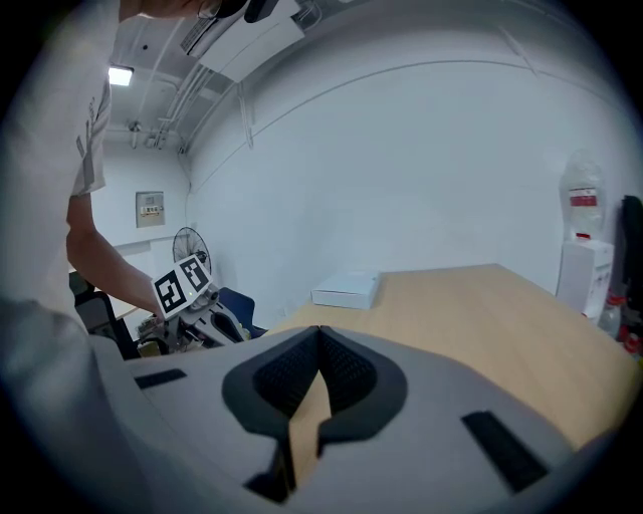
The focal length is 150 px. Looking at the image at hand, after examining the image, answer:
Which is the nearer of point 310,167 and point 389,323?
point 389,323

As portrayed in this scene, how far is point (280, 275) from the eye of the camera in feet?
4.323

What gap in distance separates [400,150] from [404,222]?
0.429 meters

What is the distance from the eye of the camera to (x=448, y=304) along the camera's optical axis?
0.406m

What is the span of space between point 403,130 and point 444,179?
0.376 m

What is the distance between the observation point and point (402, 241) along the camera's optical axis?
819 millimetres

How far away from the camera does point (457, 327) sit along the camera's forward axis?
0.972 feet

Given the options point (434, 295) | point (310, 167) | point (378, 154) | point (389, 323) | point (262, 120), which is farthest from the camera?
point (262, 120)

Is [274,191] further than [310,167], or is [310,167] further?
[274,191]

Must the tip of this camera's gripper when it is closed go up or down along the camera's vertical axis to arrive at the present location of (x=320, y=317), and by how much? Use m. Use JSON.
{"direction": "down", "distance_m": 0.173}

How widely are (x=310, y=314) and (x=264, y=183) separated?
118.8cm

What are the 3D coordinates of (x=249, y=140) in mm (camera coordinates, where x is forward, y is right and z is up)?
(1212, -729, 1135)

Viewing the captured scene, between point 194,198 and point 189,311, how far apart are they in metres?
2.785

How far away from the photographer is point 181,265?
0.572 ft

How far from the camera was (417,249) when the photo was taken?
78.5cm

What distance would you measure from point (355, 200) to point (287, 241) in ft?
2.029

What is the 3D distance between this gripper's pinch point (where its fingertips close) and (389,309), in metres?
0.462

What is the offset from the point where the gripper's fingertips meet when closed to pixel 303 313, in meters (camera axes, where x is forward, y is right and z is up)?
(0.458, -0.067, -0.180)

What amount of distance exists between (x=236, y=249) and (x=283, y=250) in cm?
73.1

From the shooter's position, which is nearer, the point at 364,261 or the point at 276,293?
the point at 364,261

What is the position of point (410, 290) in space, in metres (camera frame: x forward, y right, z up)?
(0.580, 0.369, -0.155)

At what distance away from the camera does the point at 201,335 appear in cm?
18.4

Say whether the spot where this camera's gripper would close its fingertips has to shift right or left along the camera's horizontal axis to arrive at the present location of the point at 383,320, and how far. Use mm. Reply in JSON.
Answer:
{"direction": "right", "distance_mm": 191}

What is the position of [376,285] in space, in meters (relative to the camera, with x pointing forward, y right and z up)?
(0.630, 0.231, -0.137)

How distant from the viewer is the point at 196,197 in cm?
192.4

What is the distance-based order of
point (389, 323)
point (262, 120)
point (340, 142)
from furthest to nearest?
point (262, 120) → point (340, 142) → point (389, 323)

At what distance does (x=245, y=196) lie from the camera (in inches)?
53.85
